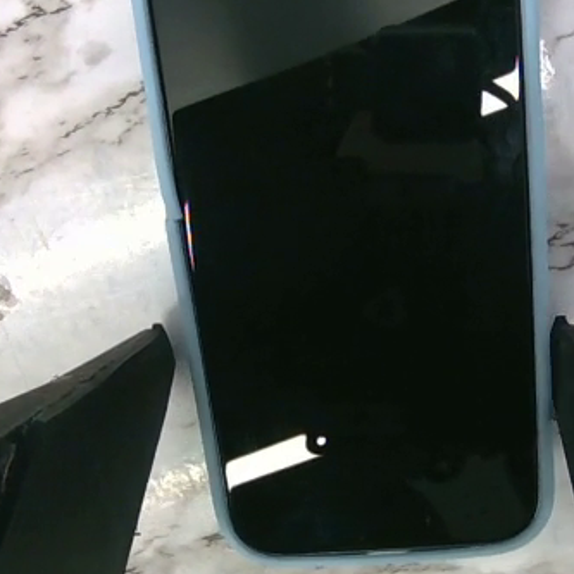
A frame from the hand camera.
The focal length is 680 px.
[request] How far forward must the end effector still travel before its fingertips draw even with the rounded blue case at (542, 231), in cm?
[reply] ~1.0 centimetres
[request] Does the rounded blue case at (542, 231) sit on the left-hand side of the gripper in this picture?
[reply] no
